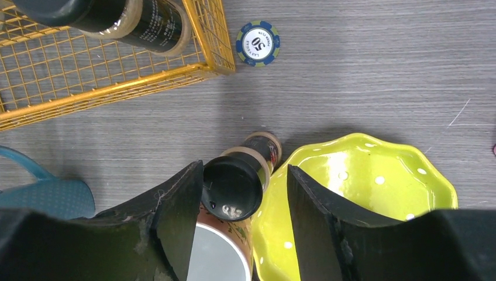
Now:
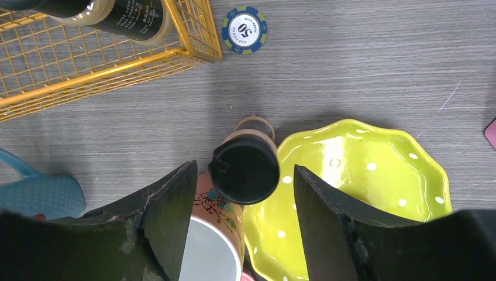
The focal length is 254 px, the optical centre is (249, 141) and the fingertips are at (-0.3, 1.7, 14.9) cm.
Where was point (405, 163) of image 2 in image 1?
[413, 177]
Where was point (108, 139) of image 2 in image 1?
[120, 145]
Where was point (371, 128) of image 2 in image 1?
[380, 142]
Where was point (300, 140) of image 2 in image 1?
[310, 152]
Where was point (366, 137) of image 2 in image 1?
[375, 151]
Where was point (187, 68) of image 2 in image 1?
[202, 79]
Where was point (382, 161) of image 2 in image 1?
[391, 175]
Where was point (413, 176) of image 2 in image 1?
[422, 191]
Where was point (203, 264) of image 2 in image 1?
[212, 272]
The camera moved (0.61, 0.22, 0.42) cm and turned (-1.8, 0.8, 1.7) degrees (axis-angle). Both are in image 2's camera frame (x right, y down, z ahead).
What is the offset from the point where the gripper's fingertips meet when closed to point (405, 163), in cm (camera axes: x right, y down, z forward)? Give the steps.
Match in image 1: (413, 177)
Lens distortion: small
Without the rotation = (413, 177) rotated by (1.8, -0.8, -1.7) degrees = (408, 164)
Parallax in x = 408 - 405 = 3 px, too small to triangulate
Depth ≈ 23.2 cm
Right of the camera ≈ 14.4 cm
Down from the camera ≈ 2.0 cm
Offset = (right, down, depth) - fingertips = (14.4, 2.0, 23.2) - (-0.3, 1.7, 14.9) = (14.7, 0.3, 8.3) cm
Is that point where the fingertips would close? no
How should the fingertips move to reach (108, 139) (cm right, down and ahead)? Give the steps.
Match in image 1: (120, 145)
Lens distortion: small
Without the rotation = (120, 145) rotated by (1.8, -0.8, -1.7) degrees = (116, 141)
Parallax in x = 116 - 108 = 8 px, too small to triangulate
Depth ≈ 25.8 cm
Right of the camera ≈ -14.5 cm
Down from the camera ≈ -0.2 cm
Offset = (right, down, depth) - fingertips = (-14.5, -0.2, 25.8) - (-0.3, 1.7, 14.9) = (-14.2, -1.9, 10.9) cm
Is that point where the fingertips would close? no
